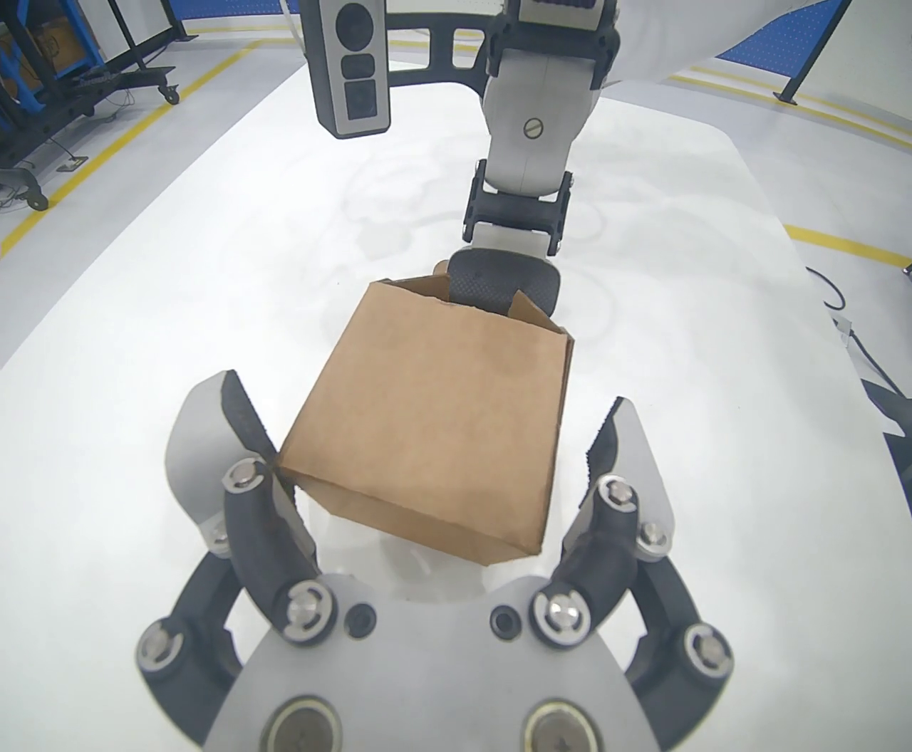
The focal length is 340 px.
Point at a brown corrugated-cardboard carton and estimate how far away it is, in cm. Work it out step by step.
Position in the image: (425, 429)
Opposite edges: (322, 371), (556, 445)
Apparent size = sqrt((556 - 322)**2 + (445 - 371)**2) = 245 px
Physical size ~ 7.8 cm
Distance = focal length * physical size / apparent size = 340 * 7.8 / 245 = 10.8 cm
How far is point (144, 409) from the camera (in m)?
0.19
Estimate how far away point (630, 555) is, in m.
0.07
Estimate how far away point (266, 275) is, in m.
0.24
